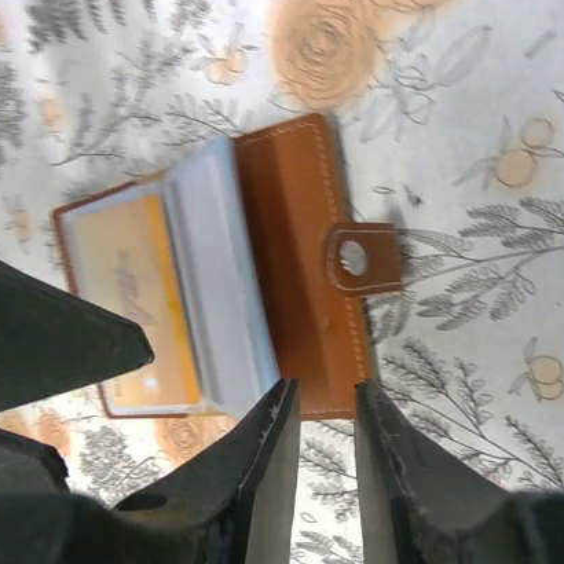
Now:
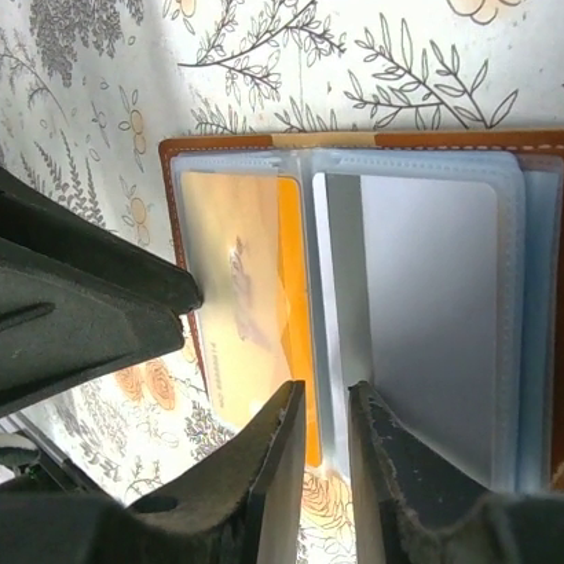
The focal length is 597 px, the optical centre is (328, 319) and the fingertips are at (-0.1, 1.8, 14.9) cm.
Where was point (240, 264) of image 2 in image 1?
[123, 269]
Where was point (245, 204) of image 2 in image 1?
[122, 224]
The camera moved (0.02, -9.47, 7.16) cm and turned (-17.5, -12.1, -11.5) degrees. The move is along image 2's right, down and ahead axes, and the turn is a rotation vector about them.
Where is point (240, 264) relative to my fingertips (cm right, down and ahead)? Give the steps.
Same point in image 1: (123, 269)
Lens distortion: small
Without the rotation = (123, 269) rotated by (17.5, 12.1, 11.5) degrees = (278, 52)
Shift in y = 52 - 264 = -212 px
Pixels from centre = 52 - 319 = -267 px
Depth = (focal length · move down - pixels from centre · move ahead) / shift = (597 · (-9.47) - (-267) · 7.16) / (-212) = (-5653.59 - (-1911.72)) / (-212) = -3741.87 / (-212) = 17.7 cm
Right of the camera = (x - centre x) · depth / focal length = (240 - 328) · 17.7 / 597 = -2.6 cm
Down from the camera = (y - centre y) · depth / focal length = (264 - 319) · 17.7 / 597 = -1.6 cm
From the fingertips = (right, down, depth) - fingertips = (-2.6, -1.6, 17.7) - (-0.1, 1.8, 14.9) = (-2.5, -3.4, 2.8) cm
Between the fingers? no
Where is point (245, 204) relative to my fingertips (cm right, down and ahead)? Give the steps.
Same point in image 1: (122, 224)
Lens distortion: small
Without the rotation = (122, 224) rotated by (17.5, 12.1, 11.5) degrees = (284, 1)
Shift in y = 1 - 204 = -203 px
Pixels from centre = 1 - 319 = -318 px
Depth = (focal length · move down - pixels from centre · move ahead) / shift = (597 · (-9.47) - (-318) · 7.16) / (-203) = (-5653.59 - (-2276.88)) / (-203) = -3376.71 / (-203) = 16.6 cm
Right of the camera = (x - centre x) · depth / focal length = (245 - 328) · 16.6 / 597 = -2.3 cm
Down from the camera = (y - centre y) · depth / focal length = (204 - 319) · 16.6 / 597 = -3.2 cm
From the fingertips = (right, down, depth) - fingertips = (-2.3, -3.2, 16.6) - (-0.1, 1.8, 14.9) = (-2.2, -5.0, 1.7) cm
Between the fingers? no
